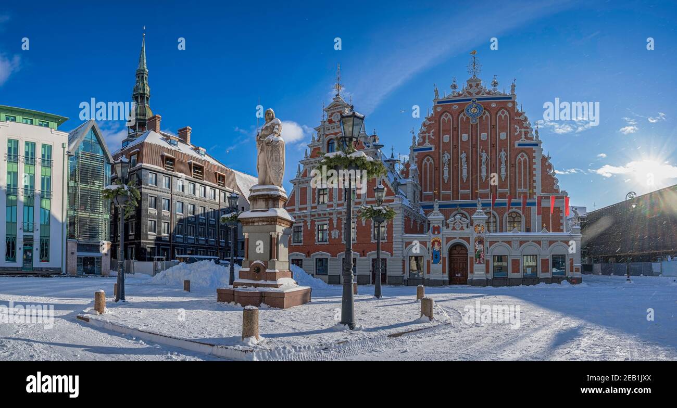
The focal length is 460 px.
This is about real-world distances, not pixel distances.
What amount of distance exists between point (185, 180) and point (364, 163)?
156ft

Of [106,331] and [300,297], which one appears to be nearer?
[106,331]

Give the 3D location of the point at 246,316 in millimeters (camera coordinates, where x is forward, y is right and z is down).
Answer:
(9062, -1823, 2213)

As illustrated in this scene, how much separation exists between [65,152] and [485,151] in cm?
4231

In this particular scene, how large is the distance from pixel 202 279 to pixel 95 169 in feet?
88.6

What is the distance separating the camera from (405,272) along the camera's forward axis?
39188 mm

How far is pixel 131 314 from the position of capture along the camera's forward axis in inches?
542

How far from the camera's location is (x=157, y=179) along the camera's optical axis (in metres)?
52.7

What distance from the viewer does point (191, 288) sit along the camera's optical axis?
28703 mm

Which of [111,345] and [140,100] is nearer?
[111,345]

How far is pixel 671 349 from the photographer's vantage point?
9531 millimetres

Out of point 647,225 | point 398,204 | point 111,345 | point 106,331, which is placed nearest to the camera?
point 111,345

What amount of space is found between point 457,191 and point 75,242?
129 ft

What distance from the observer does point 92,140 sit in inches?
1969

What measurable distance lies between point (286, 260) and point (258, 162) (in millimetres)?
3901

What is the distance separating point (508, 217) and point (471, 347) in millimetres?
37355

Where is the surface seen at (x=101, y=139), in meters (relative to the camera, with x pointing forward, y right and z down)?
(50.53, -26.03, -7.13)

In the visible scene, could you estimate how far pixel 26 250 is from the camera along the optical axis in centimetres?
4369

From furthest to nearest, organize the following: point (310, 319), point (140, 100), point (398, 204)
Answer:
1. point (140, 100)
2. point (398, 204)
3. point (310, 319)

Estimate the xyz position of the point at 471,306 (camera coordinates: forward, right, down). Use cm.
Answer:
(1908, 552, 425)

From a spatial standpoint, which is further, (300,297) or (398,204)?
(398,204)

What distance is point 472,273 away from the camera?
124 ft

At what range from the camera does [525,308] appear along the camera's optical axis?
60.4 ft
